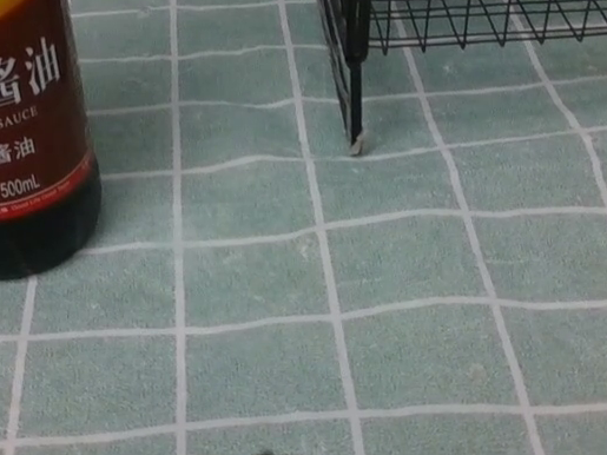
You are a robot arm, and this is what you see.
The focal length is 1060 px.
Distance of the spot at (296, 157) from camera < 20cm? No.
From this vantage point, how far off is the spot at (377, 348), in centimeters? 32.3cm.
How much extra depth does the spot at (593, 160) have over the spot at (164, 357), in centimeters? 8.6cm.
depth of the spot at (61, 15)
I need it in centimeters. 31.0cm.
